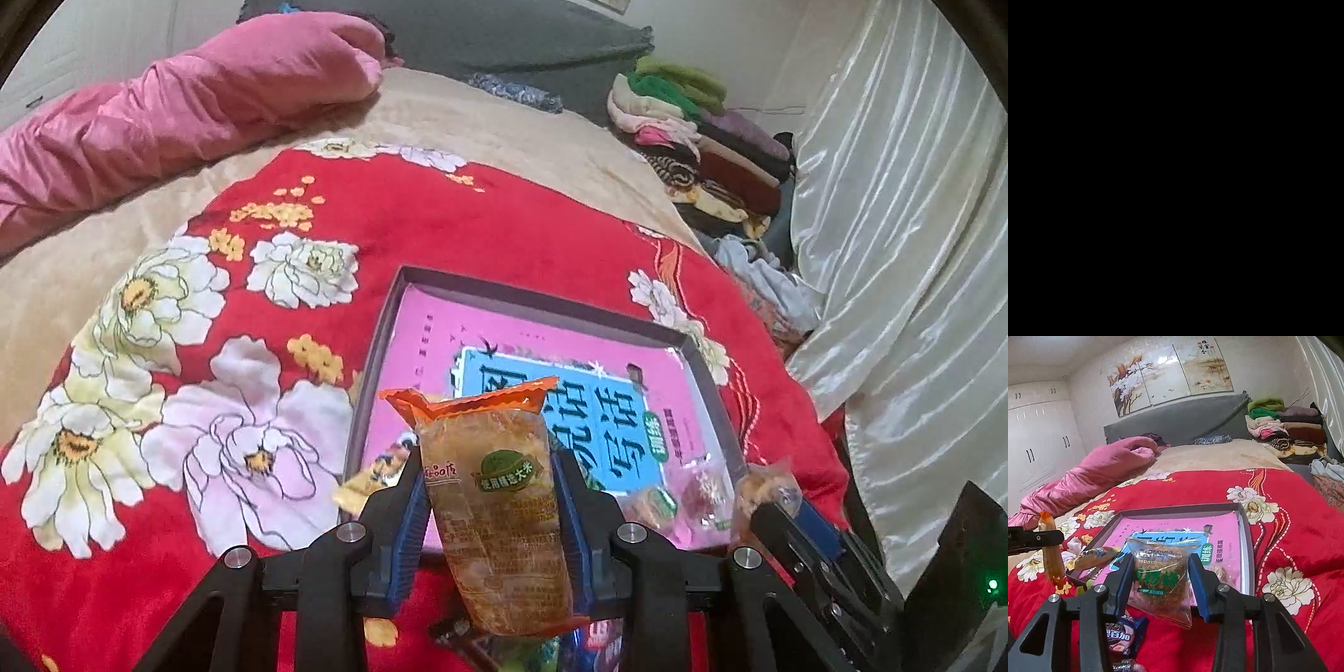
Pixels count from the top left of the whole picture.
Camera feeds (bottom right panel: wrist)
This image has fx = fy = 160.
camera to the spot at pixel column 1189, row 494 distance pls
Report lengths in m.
0.476m.
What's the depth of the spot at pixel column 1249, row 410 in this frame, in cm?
141.8cm.
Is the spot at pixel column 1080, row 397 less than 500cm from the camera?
Yes.
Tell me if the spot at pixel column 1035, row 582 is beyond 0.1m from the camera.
Yes.
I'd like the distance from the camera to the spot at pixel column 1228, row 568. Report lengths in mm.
209mm.
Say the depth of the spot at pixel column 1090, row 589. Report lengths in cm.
6.3cm.
